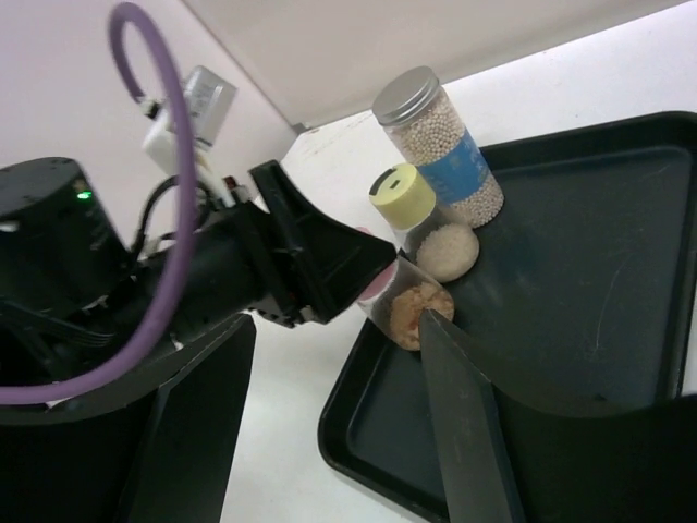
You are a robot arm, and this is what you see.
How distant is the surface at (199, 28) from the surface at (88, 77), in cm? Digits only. 23.9
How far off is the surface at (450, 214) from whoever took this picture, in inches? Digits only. 14.9
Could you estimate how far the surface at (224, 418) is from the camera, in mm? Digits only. 116
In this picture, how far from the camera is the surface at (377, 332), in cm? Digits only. 39.9
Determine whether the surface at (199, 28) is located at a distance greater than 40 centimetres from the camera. Yes.
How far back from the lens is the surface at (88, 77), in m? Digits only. 0.687
